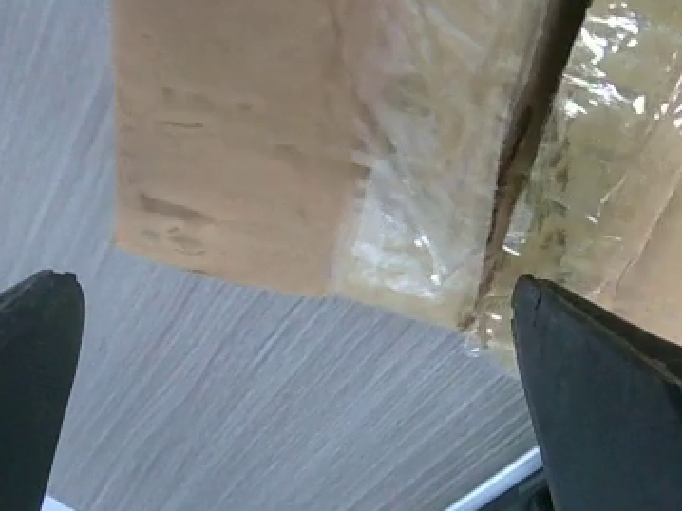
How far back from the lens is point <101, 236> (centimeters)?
31.5cm

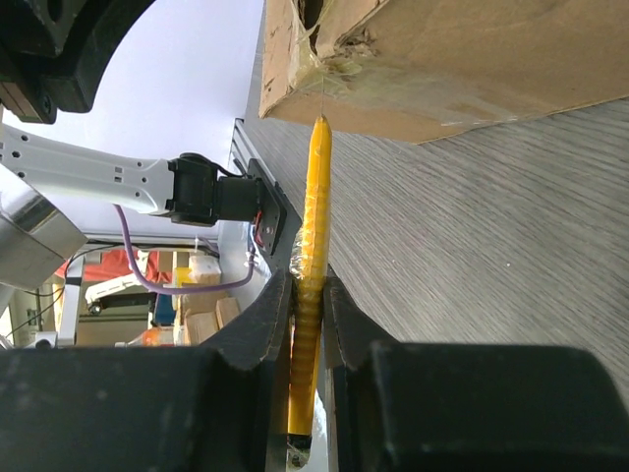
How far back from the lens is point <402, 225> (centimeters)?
26.2cm

